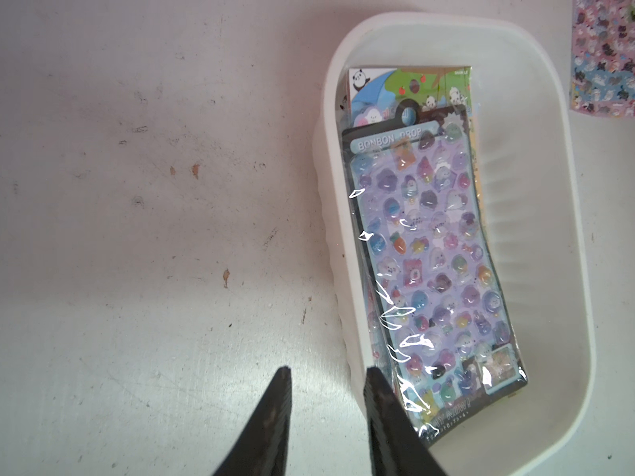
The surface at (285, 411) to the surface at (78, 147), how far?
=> about 166 mm
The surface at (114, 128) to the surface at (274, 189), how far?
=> about 93 mm
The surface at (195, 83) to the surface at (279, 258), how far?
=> about 113 mm
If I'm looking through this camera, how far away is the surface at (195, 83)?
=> about 162 mm
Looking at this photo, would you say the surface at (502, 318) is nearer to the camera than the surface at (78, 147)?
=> no
